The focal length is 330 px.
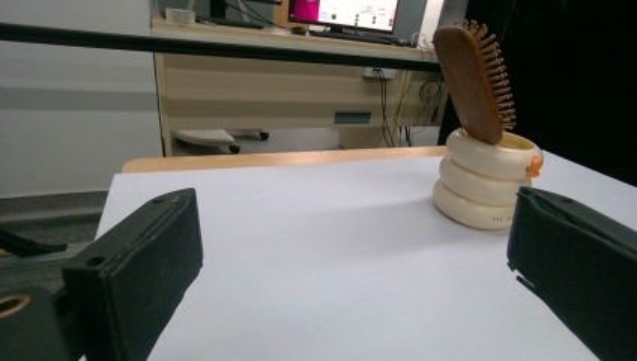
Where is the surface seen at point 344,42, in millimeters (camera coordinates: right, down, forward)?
(118, -637, 1503)

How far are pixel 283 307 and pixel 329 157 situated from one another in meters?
0.37

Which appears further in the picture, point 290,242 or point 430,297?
point 290,242

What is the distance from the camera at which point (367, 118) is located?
1.74 meters

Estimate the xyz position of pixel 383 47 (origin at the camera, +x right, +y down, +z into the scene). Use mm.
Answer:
(314, -648, 1580)

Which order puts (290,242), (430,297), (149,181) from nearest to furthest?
(430,297)
(290,242)
(149,181)

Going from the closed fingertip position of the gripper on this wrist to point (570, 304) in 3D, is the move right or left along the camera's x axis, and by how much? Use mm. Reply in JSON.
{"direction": "right", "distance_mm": 47}

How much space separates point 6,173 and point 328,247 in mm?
1495

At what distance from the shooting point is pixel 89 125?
1.25 metres

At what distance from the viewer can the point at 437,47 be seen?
12.88 inches

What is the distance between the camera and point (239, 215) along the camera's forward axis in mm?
348

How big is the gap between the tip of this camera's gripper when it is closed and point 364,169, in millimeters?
393

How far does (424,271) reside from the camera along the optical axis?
301mm

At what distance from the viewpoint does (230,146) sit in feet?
6.57

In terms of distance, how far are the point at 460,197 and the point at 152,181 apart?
1.195ft

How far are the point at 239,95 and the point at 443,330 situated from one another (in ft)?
4.50

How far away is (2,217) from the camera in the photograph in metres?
1.28

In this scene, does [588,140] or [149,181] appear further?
[588,140]

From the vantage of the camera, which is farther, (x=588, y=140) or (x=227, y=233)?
(x=588, y=140)

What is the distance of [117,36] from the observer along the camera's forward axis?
91.4 cm

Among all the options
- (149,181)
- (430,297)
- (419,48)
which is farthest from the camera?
(419,48)

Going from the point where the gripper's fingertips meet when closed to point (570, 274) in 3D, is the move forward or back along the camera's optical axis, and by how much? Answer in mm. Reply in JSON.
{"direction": "back", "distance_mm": 41}

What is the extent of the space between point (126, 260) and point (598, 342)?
3.78 inches

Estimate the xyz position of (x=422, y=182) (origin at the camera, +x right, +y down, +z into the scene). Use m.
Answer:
(0.153, 0.003, 0.482)

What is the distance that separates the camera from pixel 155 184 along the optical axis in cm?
38.8

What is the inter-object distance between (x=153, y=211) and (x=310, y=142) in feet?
7.47

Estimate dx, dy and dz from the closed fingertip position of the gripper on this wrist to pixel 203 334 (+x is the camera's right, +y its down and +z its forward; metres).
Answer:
(-0.086, 0.095, 0.102)
